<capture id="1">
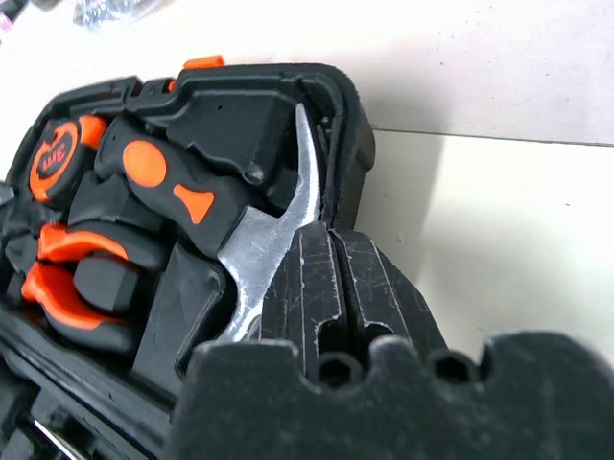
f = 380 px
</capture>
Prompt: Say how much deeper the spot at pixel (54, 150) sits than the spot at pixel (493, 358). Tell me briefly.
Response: Around 17.9cm deeper.

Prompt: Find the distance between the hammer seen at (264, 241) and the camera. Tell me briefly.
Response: Somewhere near 12.2cm.

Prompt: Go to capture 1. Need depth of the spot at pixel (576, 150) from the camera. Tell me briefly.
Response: That's 12.3cm.

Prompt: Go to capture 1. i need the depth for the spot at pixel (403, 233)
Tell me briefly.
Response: Depth: 13.8cm.

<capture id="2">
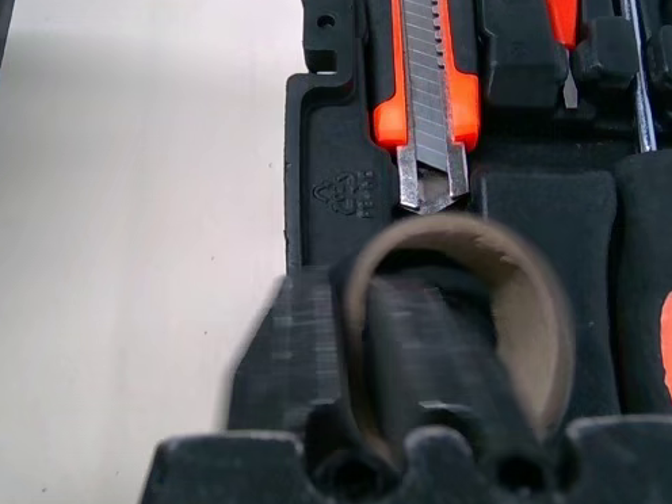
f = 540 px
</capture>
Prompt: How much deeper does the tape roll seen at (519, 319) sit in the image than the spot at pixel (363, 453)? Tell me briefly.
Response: Around 5.5cm, I think.

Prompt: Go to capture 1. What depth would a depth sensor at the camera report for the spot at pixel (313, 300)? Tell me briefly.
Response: The camera is 6.4cm from the spot at pixel (313, 300).

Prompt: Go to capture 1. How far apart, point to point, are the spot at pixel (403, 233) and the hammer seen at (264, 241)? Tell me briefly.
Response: approx 5.1cm

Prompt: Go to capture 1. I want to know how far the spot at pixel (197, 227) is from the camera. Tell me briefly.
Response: Looks like 14.6cm.

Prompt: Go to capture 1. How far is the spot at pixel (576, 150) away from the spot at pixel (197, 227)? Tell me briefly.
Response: Straight line: 13.5cm.

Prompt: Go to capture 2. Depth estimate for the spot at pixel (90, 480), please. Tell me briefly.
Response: Depth: 13.3cm.

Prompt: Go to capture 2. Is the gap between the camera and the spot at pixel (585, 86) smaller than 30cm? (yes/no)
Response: Yes

